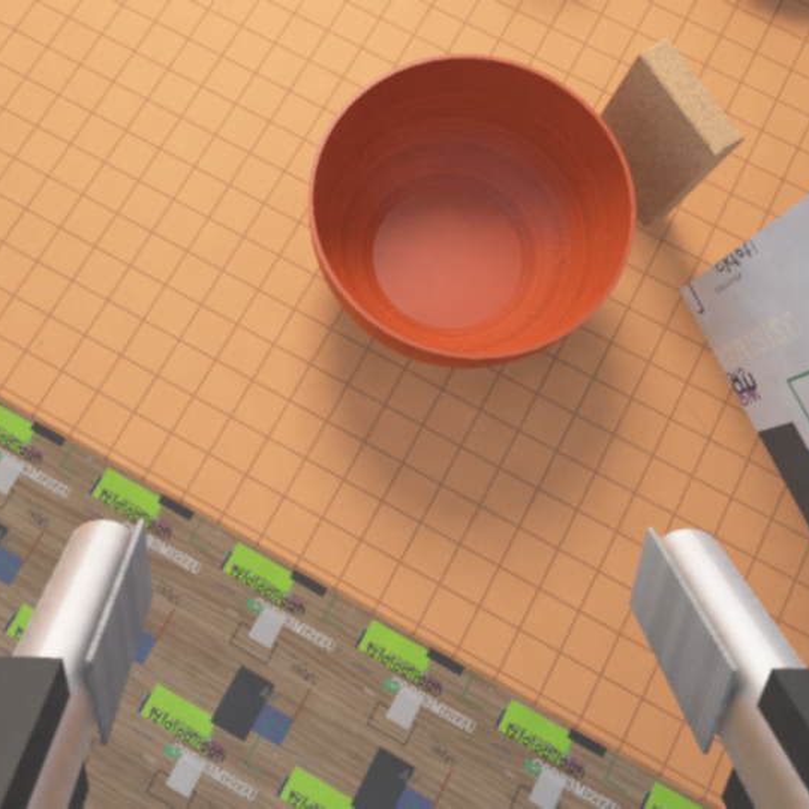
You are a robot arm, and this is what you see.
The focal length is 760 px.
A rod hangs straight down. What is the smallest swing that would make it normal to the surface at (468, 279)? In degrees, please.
0
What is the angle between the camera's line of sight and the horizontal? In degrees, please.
77
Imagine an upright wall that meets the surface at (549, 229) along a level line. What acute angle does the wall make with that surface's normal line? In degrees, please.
47
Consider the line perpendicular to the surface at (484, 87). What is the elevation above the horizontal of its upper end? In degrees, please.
8
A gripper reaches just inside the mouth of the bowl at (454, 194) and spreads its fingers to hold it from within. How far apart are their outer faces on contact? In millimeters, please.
114
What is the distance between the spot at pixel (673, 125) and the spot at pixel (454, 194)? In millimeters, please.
88
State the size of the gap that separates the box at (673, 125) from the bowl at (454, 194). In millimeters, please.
24
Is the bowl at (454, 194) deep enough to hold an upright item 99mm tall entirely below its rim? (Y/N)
N.
